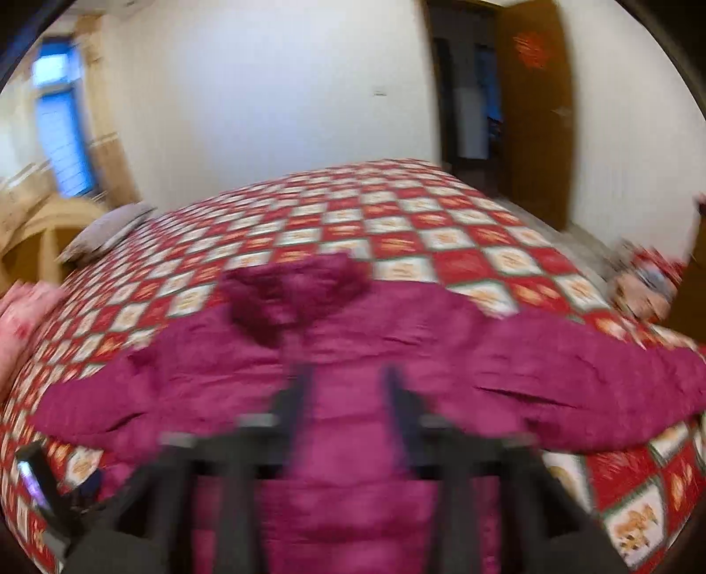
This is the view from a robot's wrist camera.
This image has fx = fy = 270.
Between point column 308, row 513 and point column 239, row 155, the one closer to the camera is point column 308, row 513.
Along the camera's viewing axis, point column 443, row 396 is 0.7 feet out.
Seen from the camera, point column 405, row 156 lies further off than point column 553, row 239 by about 1.2 feet.
Measured from the camera, point column 257, row 100 is 4.8 feet away.
The picture puts point column 392, row 305 at a depth of 1.0 feet.
